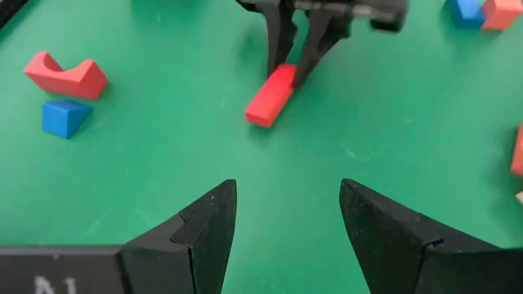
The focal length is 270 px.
[request] Which side should I shove the red arch block at pixel (65, 73) from, left or right, so it slides out of the frame across the more distant side edge?
[reply] left
[request] Swiping the red arch block at pixel (65, 73) away from the gripper: left or right, from the camera's view?
[reply] left
